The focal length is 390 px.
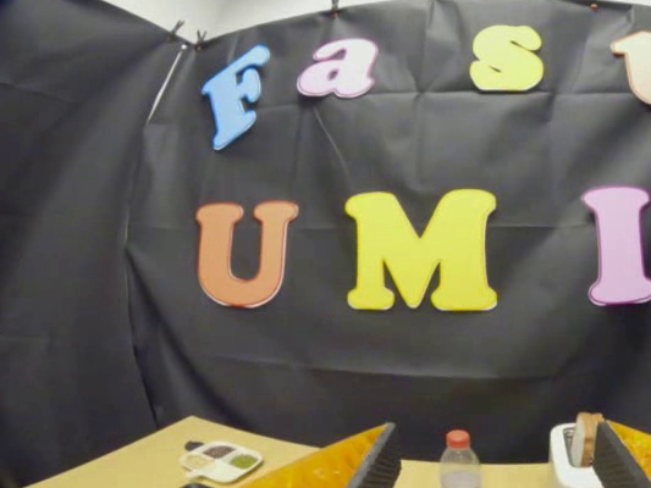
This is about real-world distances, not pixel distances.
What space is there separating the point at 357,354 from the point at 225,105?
957 mm

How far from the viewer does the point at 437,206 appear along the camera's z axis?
0.88 m

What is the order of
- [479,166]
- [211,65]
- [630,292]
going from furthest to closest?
[211,65] > [479,166] > [630,292]

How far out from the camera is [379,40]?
1026 mm

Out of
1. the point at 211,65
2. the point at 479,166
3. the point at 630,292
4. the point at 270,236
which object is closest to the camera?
the point at 630,292

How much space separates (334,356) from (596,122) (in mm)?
912

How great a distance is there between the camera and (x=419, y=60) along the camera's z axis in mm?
954

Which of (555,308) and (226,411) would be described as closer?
(555,308)

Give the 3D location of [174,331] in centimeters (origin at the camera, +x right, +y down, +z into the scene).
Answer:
(-50.3, 28.5, 113.5)

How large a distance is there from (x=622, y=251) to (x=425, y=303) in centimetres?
46.7

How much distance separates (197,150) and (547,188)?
3.452 ft

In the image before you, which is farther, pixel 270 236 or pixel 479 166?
pixel 270 236

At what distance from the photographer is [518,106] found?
2.700ft

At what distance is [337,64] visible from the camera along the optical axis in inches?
41.64

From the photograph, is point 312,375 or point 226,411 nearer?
point 312,375

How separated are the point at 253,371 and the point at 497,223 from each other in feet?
2.52

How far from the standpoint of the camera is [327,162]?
1.00 metres

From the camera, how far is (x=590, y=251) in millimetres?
705

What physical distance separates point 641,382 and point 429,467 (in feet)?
1.74

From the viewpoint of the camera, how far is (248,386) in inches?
39.95

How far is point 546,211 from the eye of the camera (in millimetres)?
771

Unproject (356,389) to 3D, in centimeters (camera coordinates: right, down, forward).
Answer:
(4.8, 39.3, 88.6)

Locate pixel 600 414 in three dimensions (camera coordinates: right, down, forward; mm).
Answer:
(566, 452, 637)
